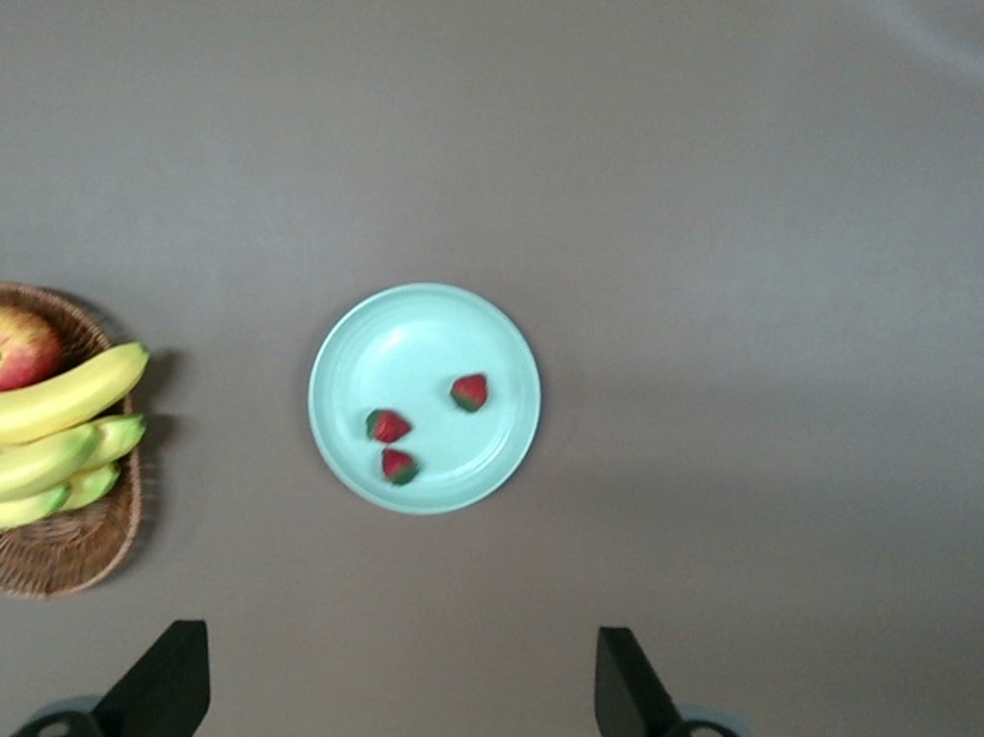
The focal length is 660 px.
Operator: In the real world, how wide is the pale mint-green plate seen at column 395, row 353? Answer in inches.
Robot: ~7.9 in
Operator: I need the actual distance from the small red strawberry seen at column 389, row 426 to the pale mint-green plate seen at column 395, row 353, not the on-screen one. Answer in inches.
Robot: ~2.6 in
